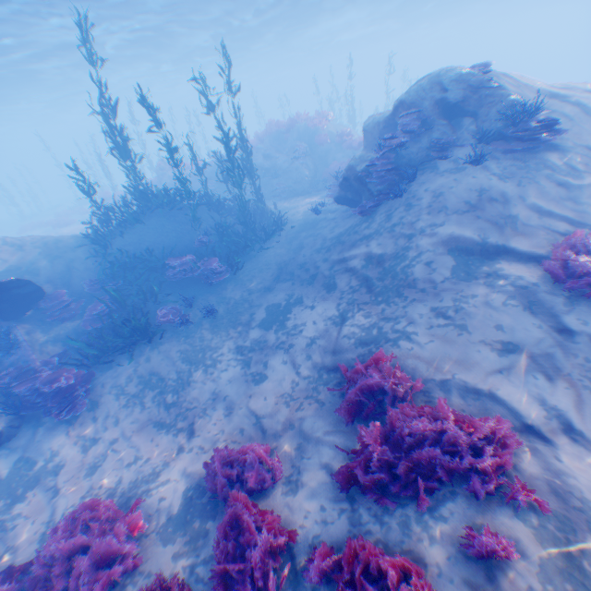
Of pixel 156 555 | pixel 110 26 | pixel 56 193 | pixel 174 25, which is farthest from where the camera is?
pixel 56 193

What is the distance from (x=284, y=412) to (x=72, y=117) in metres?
76.6

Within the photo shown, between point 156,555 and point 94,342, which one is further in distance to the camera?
point 94,342

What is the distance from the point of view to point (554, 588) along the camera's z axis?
282 cm

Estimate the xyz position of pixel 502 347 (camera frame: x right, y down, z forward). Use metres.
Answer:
(3.87, 0.97, 5.51)

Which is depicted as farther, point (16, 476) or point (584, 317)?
point (16, 476)

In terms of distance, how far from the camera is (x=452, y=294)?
6590 millimetres

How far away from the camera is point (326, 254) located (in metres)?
10.0

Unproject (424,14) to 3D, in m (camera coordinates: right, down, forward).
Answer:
(17.51, -38.21, 40.16)

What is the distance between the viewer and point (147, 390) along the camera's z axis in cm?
871

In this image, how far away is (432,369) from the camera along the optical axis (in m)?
5.79

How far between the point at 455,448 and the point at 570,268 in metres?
4.47

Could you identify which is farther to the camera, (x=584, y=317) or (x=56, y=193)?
(x=56, y=193)

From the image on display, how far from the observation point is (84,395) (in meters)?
8.55

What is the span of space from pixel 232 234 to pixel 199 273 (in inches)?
99.8

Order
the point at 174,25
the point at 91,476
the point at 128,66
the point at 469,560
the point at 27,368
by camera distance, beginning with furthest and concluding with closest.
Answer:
1. the point at 128,66
2. the point at 174,25
3. the point at 27,368
4. the point at 91,476
5. the point at 469,560

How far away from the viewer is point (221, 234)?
42.8 ft

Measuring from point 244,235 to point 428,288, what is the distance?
802 centimetres

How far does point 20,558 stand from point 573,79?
3545 inches

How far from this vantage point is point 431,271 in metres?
7.21

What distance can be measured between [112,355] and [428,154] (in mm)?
12229

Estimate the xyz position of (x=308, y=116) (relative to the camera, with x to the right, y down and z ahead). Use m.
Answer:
(1.00, -13.41, 22.17)

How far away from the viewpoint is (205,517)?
5.10 metres
